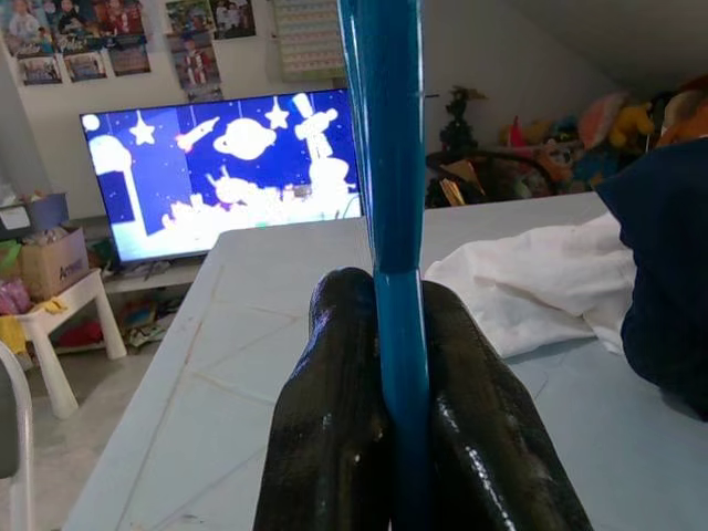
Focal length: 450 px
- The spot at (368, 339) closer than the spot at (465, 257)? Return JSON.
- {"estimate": true}
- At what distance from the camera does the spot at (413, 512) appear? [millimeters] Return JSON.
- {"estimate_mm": 62}
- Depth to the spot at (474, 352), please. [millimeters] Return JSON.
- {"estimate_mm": 68}
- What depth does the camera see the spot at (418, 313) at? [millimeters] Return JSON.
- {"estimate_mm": 64}
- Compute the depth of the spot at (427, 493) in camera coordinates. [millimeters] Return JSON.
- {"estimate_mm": 61}
